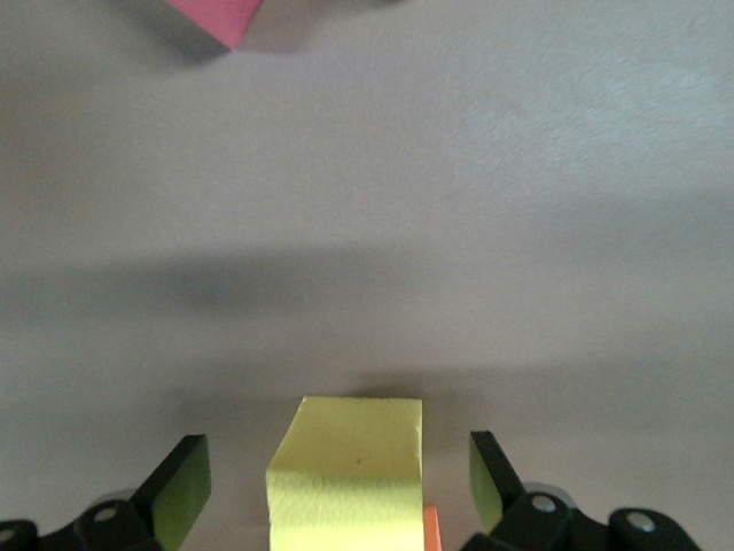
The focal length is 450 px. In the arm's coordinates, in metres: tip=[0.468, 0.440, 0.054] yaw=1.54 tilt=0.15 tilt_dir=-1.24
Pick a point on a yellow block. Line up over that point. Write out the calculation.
Yellow block: pixel (343, 482)
Going straight down, the gripper lands at: (362, 378)
Error right in the image ≈ 0.002 m
Error up in the image ≈ -0.012 m
Image right, in the arm's axes = (cos(yaw), sin(yaw)) = (cos(1.54), sin(1.54)) = (0.031, 1.000)
Image up, in the arm's axes = (-sin(yaw), cos(yaw)) = (-1.000, 0.031)
Move = error right × image right + error up × image up = 0.002 × (0.031, 1.000) + (-0.012) × (-1.000, 0.031) = (0.012, 0.002) m
New position = tip + move = (0.468, 0.440) + (0.012, 0.002) = (0.480, 0.442) m
Distance to move = √(0.012² + 0.002²) = 0.012 m
Lined up before the move (within 0.02 m)? 0.012 < 0.02, so yes
